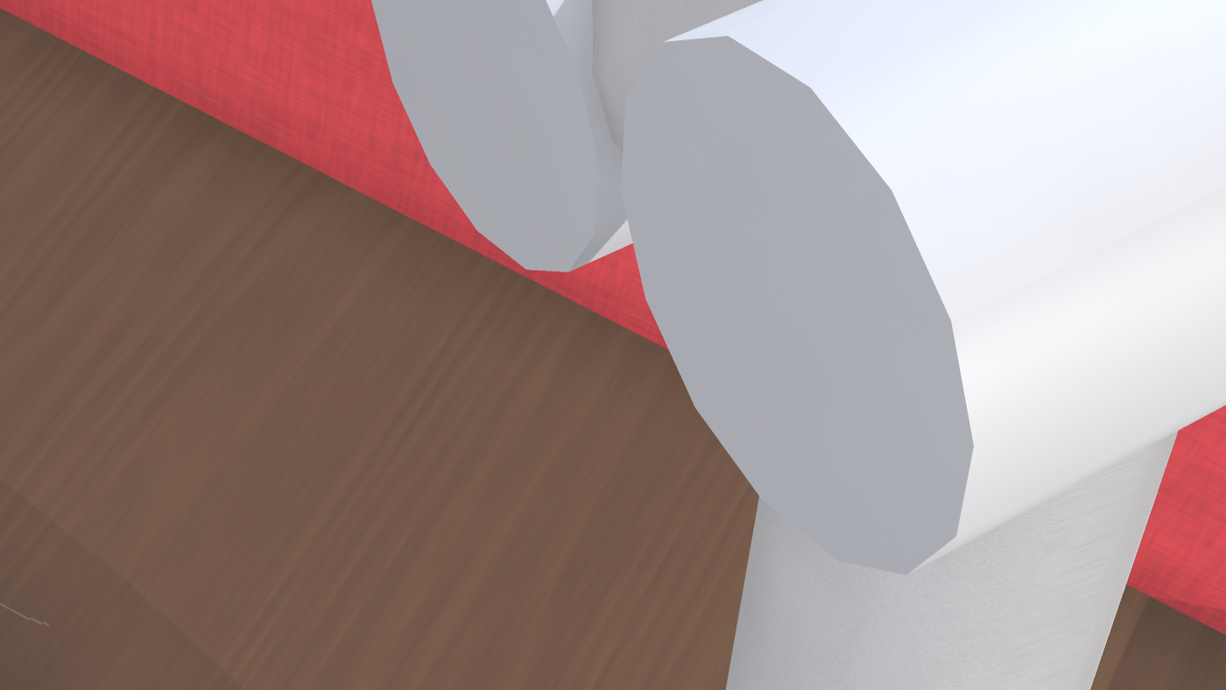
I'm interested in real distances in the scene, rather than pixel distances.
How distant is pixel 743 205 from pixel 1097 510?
95mm

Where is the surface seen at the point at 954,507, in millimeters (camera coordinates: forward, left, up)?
(470, -56, -26)

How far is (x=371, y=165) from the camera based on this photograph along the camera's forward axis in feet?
3.57

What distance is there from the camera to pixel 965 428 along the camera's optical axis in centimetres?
45.8

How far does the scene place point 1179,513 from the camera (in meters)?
1.02

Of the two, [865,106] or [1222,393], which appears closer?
[865,106]

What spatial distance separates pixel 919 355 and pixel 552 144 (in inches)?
8.03

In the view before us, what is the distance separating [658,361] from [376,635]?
0.521 ft

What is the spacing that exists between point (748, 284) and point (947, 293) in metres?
0.06

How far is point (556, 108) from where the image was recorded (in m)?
0.64

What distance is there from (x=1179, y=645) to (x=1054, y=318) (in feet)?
2.02

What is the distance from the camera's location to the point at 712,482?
1057mm

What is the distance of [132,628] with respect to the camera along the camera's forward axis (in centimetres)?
98.8

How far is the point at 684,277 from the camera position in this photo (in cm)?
52.0

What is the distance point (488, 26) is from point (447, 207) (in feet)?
1.42

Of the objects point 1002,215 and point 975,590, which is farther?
point 975,590

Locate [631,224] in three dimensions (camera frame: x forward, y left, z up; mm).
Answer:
(530, -3, 22)

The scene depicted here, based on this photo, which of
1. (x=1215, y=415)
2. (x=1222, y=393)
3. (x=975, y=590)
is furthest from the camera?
(x=1215, y=415)

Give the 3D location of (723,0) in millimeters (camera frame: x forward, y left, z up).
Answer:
(568, -22, 68)

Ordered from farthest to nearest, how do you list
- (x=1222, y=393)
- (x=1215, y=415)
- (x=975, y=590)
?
1. (x=1215, y=415)
2. (x=975, y=590)
3. (x=1222, y=393)

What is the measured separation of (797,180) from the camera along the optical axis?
18.57 inches

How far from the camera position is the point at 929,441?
469 millimetres
